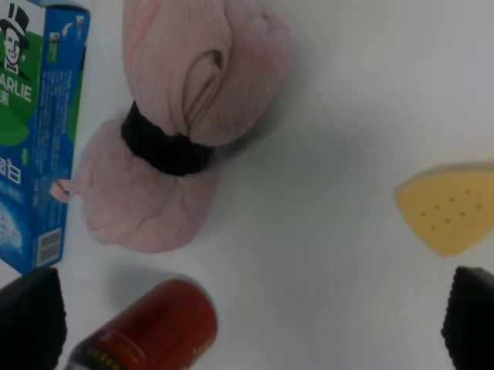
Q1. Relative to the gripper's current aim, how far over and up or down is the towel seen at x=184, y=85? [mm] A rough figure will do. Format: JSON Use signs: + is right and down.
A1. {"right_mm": -36, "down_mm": -31}

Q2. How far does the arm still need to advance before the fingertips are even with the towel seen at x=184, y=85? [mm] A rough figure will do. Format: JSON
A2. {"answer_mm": 148}

